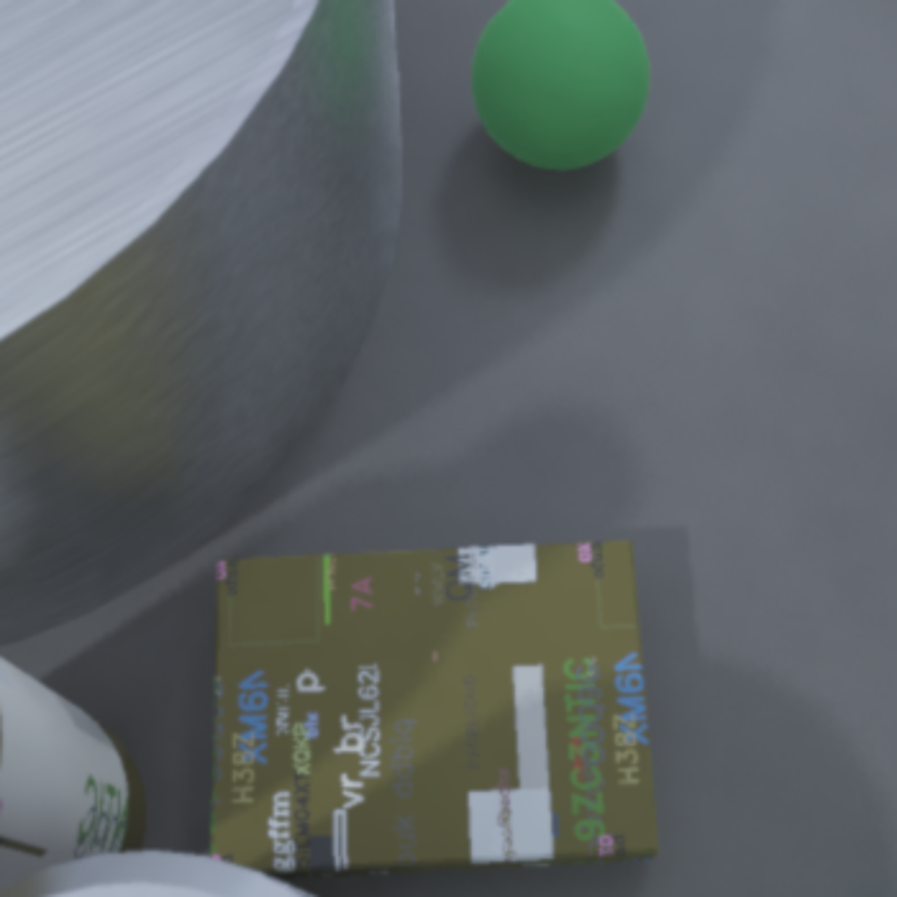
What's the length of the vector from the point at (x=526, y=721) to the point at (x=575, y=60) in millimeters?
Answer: roughly 136 mm
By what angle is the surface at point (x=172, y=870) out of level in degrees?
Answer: roughly 45°
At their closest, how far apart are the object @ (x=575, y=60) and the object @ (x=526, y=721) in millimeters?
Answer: roughly 87 mm
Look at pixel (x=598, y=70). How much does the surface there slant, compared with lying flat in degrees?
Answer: roughly 37°
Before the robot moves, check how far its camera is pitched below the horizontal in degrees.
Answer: roughly 69°
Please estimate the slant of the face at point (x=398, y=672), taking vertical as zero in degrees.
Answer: roughly 90°
